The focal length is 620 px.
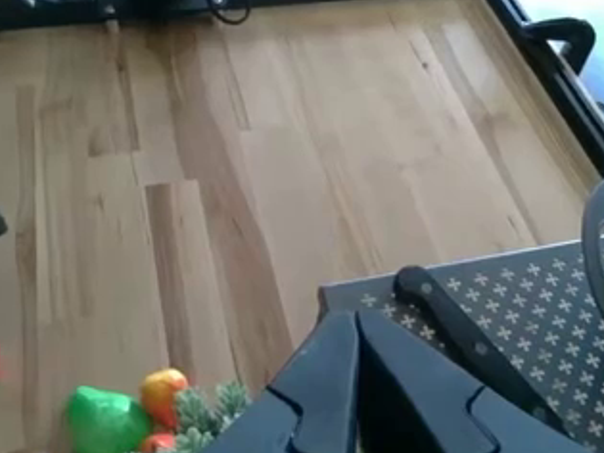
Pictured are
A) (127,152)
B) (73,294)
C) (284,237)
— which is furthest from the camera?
(127,152)

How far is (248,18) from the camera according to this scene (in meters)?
0.656

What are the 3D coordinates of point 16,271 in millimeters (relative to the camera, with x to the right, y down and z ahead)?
(-214, 34, 464)

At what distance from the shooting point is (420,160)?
1.842 ft

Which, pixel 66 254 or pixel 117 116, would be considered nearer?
pixel 66 254

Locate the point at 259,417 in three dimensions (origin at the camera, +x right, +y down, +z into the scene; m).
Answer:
(-0.005, 0.020, 0.067)

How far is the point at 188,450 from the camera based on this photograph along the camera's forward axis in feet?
0.944

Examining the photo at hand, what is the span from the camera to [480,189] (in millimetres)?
548

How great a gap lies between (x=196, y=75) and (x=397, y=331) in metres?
0.544

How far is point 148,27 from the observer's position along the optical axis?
2.081ft

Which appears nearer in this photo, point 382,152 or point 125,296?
point 125,296

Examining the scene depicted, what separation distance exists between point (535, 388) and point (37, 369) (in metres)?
0.319

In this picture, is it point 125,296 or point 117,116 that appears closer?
point 125,296

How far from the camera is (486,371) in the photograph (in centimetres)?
29.5

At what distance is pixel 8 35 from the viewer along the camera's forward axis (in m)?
0.610

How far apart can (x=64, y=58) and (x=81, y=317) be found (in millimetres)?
283

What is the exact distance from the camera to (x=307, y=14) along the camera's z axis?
0.666 m

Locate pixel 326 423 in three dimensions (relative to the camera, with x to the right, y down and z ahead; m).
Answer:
(0.003, 0.021, 0.065)

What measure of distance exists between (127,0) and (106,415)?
422 mm

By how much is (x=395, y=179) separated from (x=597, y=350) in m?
0.262

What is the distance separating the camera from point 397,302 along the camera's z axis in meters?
0.323

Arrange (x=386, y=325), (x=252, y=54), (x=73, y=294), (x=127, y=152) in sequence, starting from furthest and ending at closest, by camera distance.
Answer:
(x=252, y=54) > (x=127, y=152) > (x=73, y=294) > (x=386, y=325)

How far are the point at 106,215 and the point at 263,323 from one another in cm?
15.7
